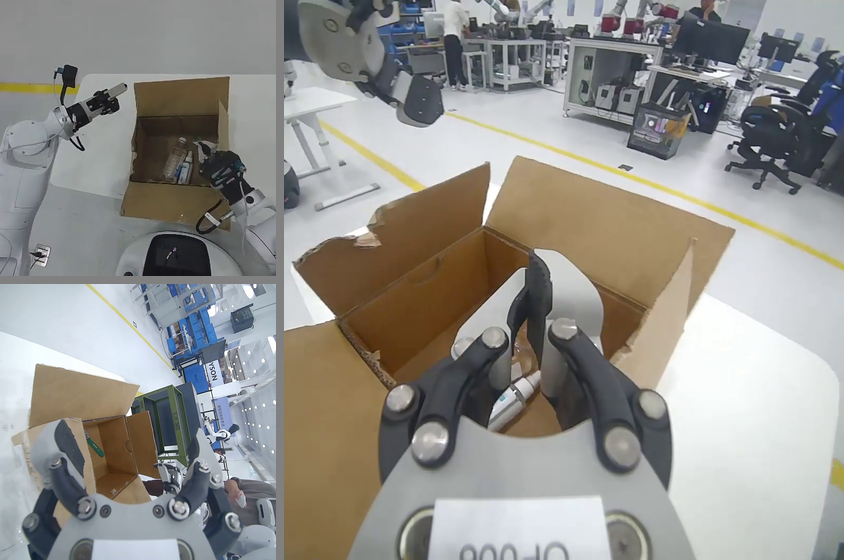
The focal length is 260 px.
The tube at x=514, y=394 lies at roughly 33.6 cm from the camera.
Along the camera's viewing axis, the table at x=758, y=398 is 41.1 cm out.
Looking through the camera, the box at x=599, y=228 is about 32.5 cm away.
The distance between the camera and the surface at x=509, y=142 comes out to 275.2 cm.
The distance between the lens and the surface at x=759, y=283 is 148.3 cm.
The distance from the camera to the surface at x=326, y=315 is 42.1 cm.
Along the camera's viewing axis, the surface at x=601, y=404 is 6.6 cm out.
